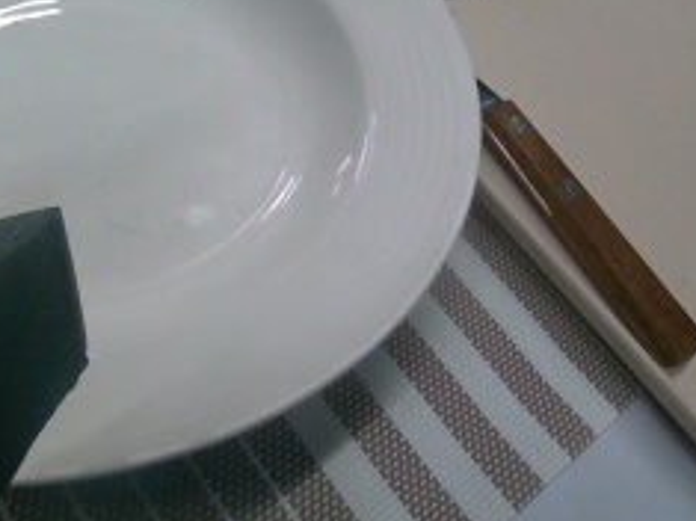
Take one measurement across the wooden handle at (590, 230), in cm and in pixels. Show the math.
Physical span: about 1.6 cm
Edges: (569, 248), (608, 216)
Apparent span = sqrt((608 - 569)^2 + (248 - 216)^2) = 50 px
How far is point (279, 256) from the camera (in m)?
0.17
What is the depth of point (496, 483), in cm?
16.6
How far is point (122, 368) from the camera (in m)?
0.13
